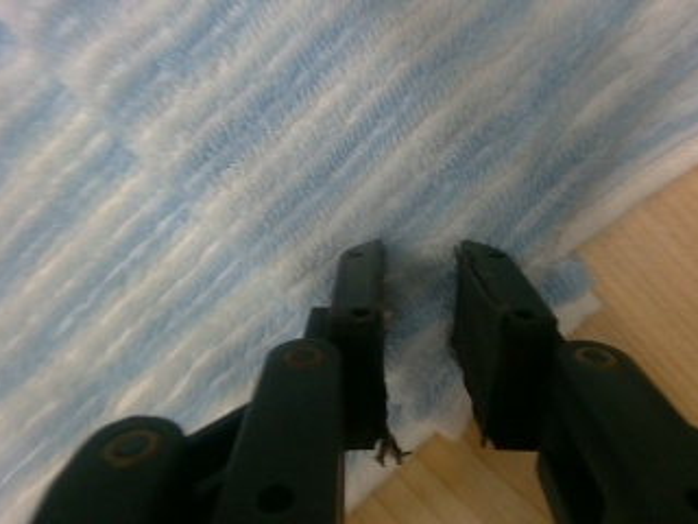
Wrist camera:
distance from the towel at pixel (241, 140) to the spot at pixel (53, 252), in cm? 4.8 centimetres
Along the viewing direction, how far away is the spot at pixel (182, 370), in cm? 10.7 centimetres
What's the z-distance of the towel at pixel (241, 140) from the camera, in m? 0.098 metres
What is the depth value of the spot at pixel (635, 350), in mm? 116 millimetres
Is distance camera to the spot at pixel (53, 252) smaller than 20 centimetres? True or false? True
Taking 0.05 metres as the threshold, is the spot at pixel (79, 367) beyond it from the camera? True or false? True
